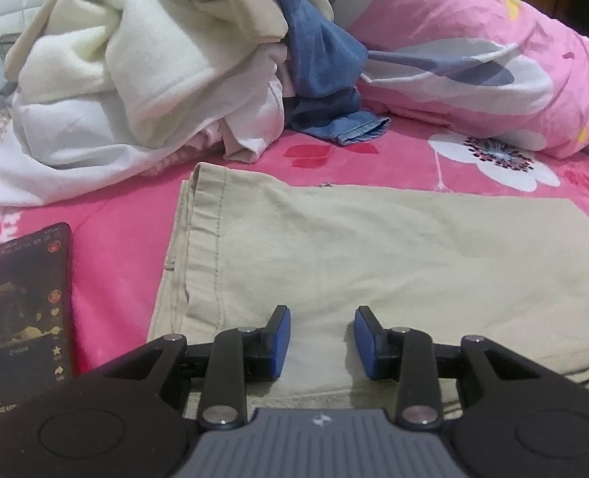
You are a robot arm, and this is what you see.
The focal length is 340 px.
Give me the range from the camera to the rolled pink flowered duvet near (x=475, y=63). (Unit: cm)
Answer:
The camera is 40.4 cm from the rolled pink flowered duvet near (x=475, y=63).
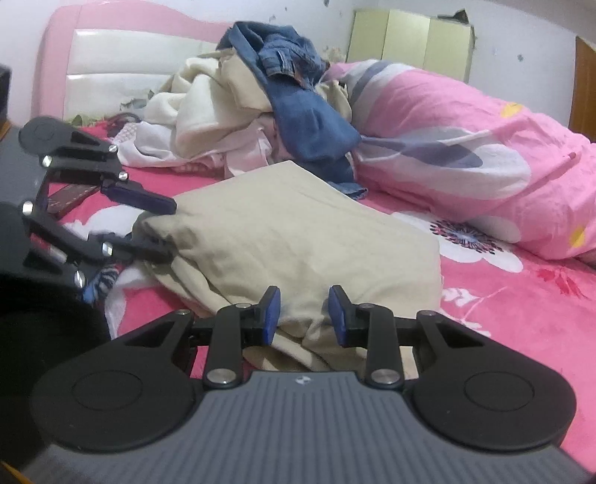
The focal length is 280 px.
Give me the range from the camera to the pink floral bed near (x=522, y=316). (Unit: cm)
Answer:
The camera is 23.5 cm from the pink floral bed near (x=522, y=316).
